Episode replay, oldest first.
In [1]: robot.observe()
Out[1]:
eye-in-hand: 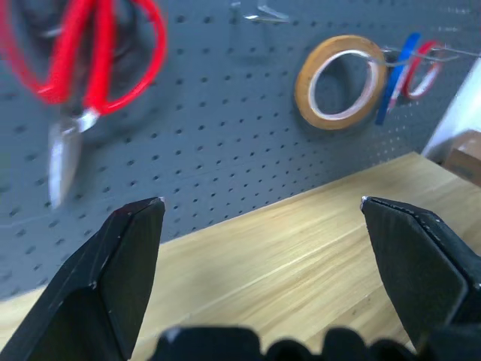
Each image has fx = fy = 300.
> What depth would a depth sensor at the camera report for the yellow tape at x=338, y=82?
The estimated depth of the yellow tape at x=338, y=82 from the camera is 14.1 inches.
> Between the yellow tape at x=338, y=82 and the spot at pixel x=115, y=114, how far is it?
The straight-line distance between the spot at pixel x=115, y=114 and the yellow tape at x=338, y=82 is 10.2 inches.
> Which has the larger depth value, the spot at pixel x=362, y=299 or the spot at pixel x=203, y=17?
Comparing the spot at pixel x=362, y=299 with the spot at pixel x=203, y=17, the object at greater depth is the spot at pixel x=362, y=299.
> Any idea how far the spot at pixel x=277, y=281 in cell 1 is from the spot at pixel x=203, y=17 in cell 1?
The actual distance between the spot at pixel x=277, y=281 in cell 1 and the spot at pixel x=203, y=17 in cell 1 is close to 10.9 inches.
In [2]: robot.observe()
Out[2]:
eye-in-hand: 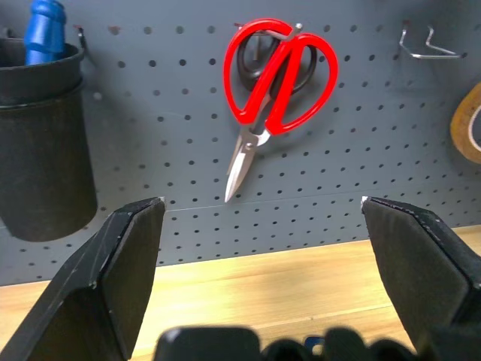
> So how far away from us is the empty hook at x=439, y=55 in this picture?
The empty hook at x=439, y=55 is at a depth of 9.7 inches.
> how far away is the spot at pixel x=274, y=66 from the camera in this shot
The spot at pixel x=274, y=66 sits 8.6 inches from the camera.
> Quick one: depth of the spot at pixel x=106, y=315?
Looking through the camera, the spot at pixel x=106, y=315 is about 2.5 inches away.
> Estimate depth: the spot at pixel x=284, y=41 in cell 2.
The scene depth at the spot at pixel x=284, y=41 in cell 2 is 8.3 inches.
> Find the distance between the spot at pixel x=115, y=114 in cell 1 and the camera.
Seen from the camera, the spot at pixel x=115, y=114 in cell 1 lies at a depth of 9.1 inches.
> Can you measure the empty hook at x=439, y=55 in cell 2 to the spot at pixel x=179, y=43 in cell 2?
The distance from the empty hook at x=439, y=55 in cell 2 to the spot at pixel x=179, y=43 in cell 2 is 8.5 inches.
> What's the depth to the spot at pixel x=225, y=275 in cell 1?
The spot at pixel x=225, y=275 in cell 1 lies at roughly 13.4 inches from the camera.
